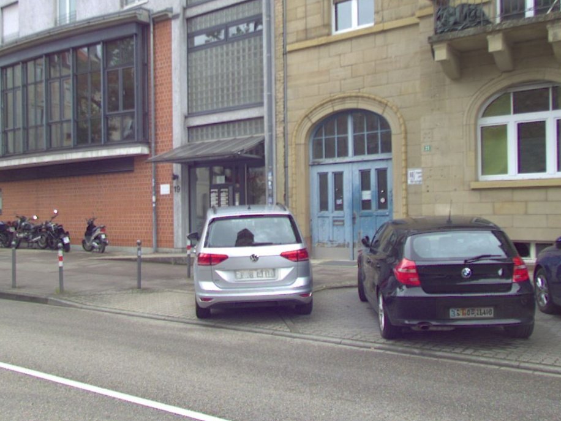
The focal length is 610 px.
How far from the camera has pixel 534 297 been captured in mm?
7004

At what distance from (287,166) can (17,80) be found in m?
13.5

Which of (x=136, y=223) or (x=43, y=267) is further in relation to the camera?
(x=136, y=223)

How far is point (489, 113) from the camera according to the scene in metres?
13.6

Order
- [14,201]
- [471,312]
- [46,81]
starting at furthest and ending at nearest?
[14,201], [46,81], [471,312]

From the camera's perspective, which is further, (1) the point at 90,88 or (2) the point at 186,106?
(1) the point at 90,88

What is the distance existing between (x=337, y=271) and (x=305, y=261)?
17.4 ft

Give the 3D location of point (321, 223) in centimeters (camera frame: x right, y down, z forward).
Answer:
(101, 32, 1590)

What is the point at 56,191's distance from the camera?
70.6ft

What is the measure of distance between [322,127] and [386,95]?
7.38 ft

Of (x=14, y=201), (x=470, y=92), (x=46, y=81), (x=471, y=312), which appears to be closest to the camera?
(x=471, y=312)

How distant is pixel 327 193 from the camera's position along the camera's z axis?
688 inches

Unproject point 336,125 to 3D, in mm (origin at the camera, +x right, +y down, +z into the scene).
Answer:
(1369, -2057, 15667)

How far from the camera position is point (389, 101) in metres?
14.6

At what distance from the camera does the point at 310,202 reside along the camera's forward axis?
16.0m

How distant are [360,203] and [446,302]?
8574 mm

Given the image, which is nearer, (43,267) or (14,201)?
(43,267)

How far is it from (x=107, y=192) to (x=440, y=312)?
1503 centimetres

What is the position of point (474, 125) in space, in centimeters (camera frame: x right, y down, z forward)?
(393, -169, 1323)

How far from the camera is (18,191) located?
22913 mm

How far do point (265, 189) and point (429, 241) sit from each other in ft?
37.9

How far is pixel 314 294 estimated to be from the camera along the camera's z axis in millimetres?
8783

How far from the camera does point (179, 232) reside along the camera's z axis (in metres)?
18.2
